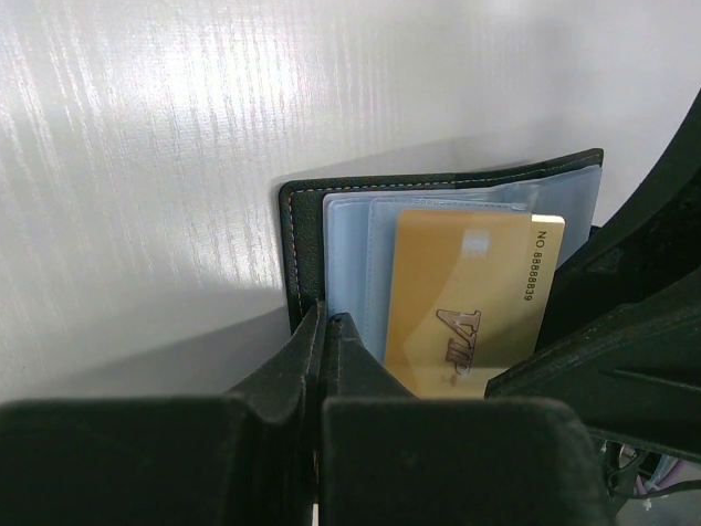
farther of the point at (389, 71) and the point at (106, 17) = the point at (389, 71)
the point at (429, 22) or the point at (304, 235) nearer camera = the point at (304, 235)
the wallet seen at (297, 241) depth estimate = 0.139 meters
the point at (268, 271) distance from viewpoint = 0.139 meters
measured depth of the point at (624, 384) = 0.123 meters
